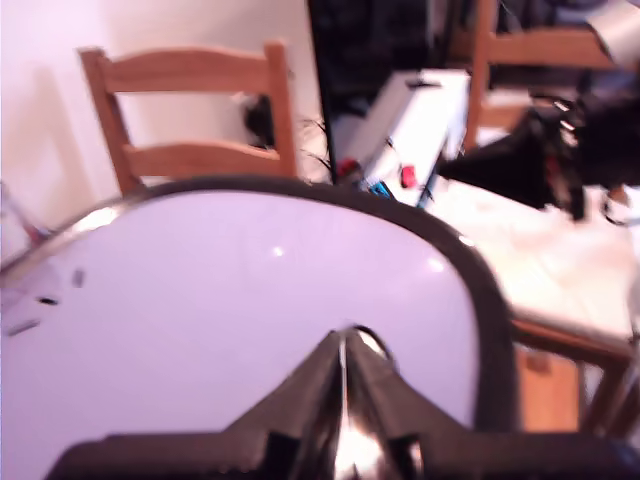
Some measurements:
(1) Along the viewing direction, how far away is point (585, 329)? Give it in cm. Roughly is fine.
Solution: 67cm.
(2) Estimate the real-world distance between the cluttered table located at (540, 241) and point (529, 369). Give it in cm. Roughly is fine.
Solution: 51cm.
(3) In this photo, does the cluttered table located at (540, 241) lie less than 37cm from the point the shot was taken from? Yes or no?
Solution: No.
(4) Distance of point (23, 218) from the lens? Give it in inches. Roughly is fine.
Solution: 19in.
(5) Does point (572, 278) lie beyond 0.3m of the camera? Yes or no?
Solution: Yes.
